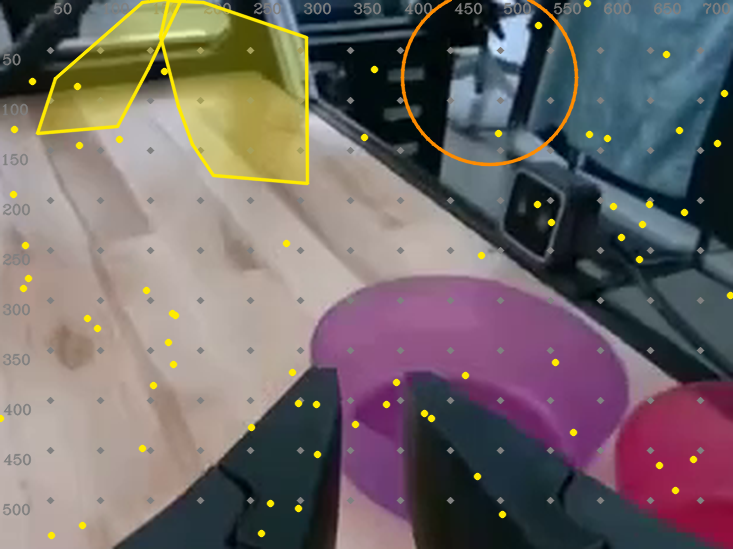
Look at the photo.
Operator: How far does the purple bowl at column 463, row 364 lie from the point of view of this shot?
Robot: ~14.0 inches
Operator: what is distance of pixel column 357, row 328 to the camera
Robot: ~13.1 inches
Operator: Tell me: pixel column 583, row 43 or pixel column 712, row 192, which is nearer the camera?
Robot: Pixel column 712, row 192
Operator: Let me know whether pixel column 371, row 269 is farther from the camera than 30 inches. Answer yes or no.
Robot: No
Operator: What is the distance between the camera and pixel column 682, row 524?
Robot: ~11.2 inches
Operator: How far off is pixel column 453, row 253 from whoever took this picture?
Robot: ~18.3 inches
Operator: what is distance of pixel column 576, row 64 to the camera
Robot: ~122.2 inches
